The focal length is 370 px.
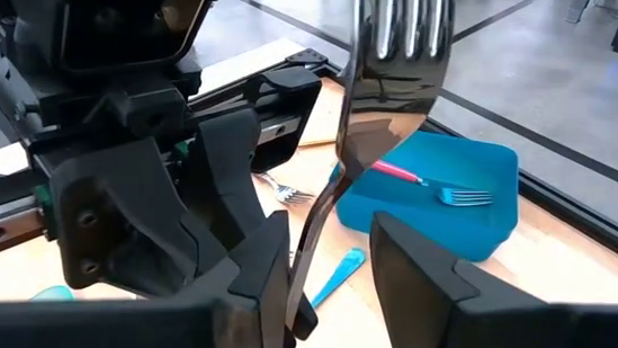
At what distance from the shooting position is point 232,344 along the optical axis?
1.52 inches

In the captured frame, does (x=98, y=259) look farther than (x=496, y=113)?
No

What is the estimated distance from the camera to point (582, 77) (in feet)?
6.81

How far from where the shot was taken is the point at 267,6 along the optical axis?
323.3 cm

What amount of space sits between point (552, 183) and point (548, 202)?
1.34 metres

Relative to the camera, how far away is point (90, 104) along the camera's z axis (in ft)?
0.39

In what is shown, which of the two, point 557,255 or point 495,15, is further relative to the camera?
point 495,15

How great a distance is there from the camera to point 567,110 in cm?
187.5

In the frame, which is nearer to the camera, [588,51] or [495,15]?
[588,51]

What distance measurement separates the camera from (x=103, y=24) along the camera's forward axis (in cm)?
11.1

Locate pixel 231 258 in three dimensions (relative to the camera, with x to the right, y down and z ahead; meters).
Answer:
(-0.016, 0.017, 0.074)

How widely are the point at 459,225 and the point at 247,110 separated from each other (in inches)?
11.11

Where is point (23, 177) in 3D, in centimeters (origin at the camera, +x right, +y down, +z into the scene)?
(-9.1, 0.1, 11.2)

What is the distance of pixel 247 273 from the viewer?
6.8 cm

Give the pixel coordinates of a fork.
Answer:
[395,37]

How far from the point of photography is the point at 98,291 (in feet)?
1.29

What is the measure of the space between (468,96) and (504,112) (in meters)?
0.21

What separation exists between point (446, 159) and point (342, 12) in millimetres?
2831
